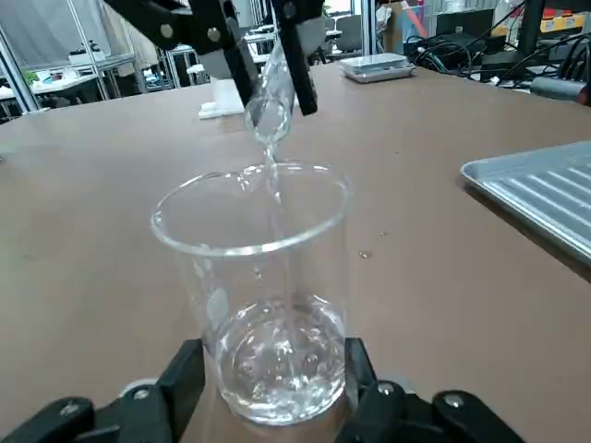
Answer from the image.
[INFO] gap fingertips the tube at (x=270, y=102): 0.118 meters
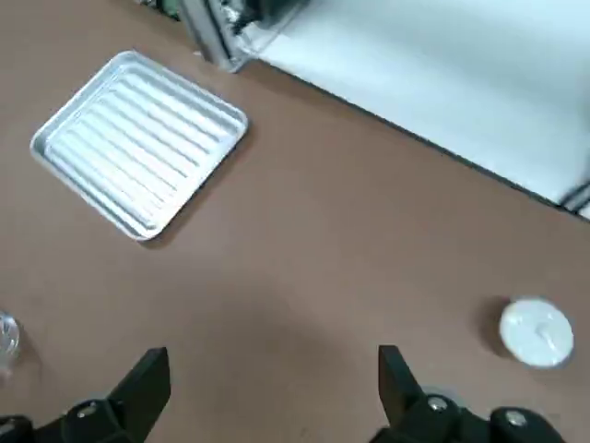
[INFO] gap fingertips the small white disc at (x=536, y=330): 0.235 meters
